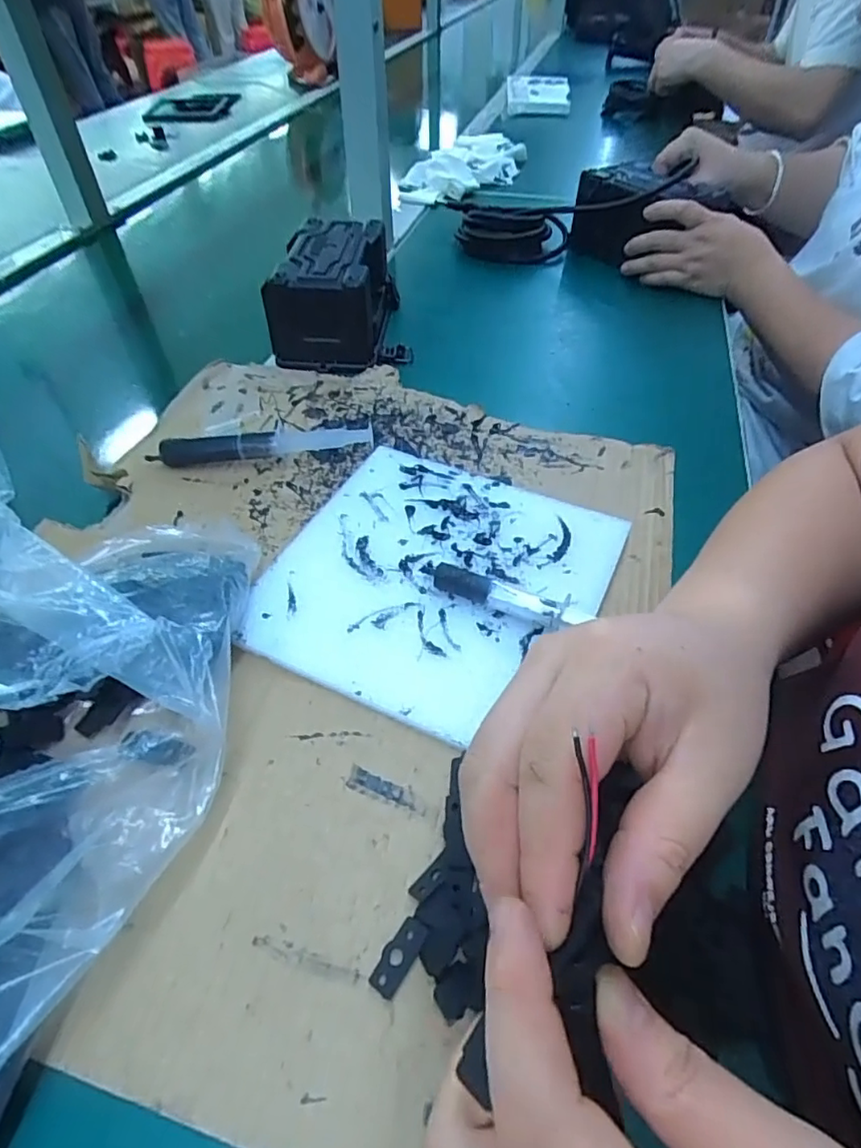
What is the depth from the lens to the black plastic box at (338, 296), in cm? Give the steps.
Edges: (329, 220), (329, 372)
Physical size across the line of sight ≈ 15.2 cm
Size in pixels = 372 − 220 = 152 px
Focal length ≈ 580 px
Depth = focal length × physical size ÷ size in pixels = 580 × 15.2 ÷ 152 = 58.0 cm
